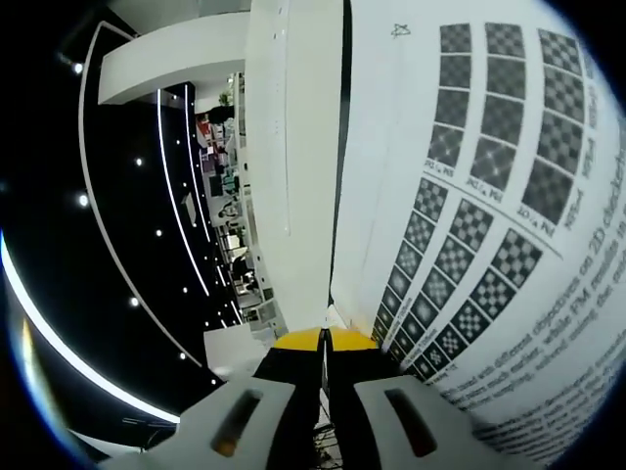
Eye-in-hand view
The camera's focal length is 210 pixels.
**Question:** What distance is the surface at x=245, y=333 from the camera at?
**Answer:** 3.98 metres

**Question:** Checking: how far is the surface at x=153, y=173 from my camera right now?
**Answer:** 3.20 metres

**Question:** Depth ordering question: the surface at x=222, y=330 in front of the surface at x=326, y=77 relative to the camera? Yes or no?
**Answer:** no

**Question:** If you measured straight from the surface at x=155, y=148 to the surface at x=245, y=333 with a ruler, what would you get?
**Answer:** 4.62 metres

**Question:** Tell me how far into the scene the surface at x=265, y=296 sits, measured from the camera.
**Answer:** 2.97 metres

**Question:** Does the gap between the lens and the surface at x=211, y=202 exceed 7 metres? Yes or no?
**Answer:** no

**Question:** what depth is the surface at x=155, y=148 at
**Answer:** 3.11 metres

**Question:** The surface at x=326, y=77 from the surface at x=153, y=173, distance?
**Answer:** 4.99 metres

